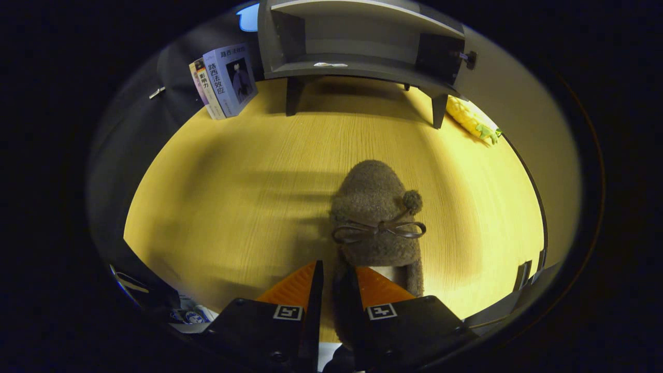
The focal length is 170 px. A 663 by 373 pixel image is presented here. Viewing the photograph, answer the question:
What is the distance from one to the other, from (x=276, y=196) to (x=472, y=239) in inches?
11.50

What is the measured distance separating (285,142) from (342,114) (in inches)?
5.40

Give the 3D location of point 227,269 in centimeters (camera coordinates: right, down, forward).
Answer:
(-13.7, 11.1, 16.1)

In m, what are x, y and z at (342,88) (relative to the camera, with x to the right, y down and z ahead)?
(0.017, -0.335, 0.387)

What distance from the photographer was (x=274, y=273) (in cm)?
16.5

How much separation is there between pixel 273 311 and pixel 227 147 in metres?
0.32

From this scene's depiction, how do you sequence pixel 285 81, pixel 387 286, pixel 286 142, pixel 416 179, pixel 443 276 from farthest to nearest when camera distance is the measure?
pixel 285 81 → pixel 286 142 → pixel 416 179 → pixel 443 276 → pixel 387 286

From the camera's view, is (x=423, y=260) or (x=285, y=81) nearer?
(x=423, y=260)

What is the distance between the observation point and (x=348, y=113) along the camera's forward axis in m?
0.32

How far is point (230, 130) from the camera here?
0.29 metres

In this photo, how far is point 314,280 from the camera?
10.6 cm

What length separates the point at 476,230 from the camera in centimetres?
18.8

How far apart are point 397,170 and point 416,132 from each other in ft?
0.42

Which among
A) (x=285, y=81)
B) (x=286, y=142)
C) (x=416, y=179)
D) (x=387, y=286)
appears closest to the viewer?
(x=387, y=286)

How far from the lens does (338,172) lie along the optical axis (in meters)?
0.24

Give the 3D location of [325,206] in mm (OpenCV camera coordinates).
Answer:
(-13, 19, 210)

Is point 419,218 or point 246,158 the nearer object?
point 419,218

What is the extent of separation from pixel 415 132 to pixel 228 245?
38.5 cm

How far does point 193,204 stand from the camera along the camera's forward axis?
205mm

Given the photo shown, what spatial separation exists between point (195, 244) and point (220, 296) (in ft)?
0.31

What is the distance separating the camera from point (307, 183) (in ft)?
0.74

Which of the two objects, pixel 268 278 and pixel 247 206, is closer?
pixel 268 278

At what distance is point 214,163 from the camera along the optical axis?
24.8 centimetres
